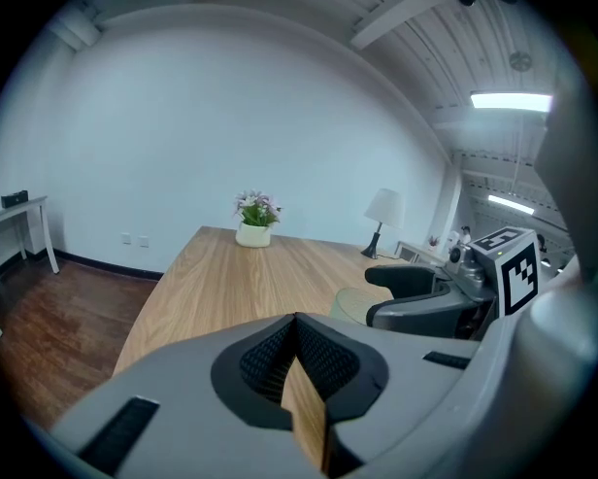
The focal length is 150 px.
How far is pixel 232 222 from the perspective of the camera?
3.738ft

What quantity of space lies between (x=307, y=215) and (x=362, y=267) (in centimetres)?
87.1

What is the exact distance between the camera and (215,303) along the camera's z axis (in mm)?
228

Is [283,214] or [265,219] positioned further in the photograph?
[283,214]

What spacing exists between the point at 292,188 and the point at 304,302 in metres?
1.083

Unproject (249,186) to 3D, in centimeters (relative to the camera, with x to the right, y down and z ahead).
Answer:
(-38.9, -42.6, 108.8)

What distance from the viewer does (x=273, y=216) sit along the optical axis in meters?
0.492

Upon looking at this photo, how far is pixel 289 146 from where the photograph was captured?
1.073 meters

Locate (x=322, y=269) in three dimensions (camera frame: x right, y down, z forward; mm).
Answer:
(78, 99, 470)

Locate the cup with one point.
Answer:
(353, 304)

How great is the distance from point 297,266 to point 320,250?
0.240 m

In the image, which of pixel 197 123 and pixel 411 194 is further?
pixel 411 194

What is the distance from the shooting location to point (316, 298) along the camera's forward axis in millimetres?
318

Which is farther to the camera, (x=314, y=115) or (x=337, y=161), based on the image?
(x=337, y=161)

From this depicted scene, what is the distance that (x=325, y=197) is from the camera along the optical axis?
135.1cm

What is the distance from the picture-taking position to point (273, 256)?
0.472 meters

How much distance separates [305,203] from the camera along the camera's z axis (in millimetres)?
1303

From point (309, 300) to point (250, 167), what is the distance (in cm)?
108.7
